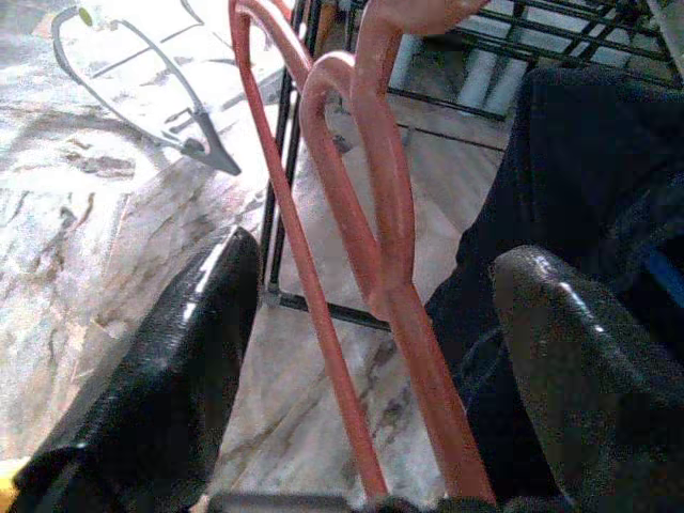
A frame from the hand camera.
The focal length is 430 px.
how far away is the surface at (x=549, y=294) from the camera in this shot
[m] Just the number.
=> 0.076
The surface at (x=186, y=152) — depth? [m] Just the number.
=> 1.033
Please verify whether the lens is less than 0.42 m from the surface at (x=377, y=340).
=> nope
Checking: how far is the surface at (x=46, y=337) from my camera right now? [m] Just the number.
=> 0.774
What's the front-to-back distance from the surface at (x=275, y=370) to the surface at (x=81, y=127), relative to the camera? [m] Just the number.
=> 0.256
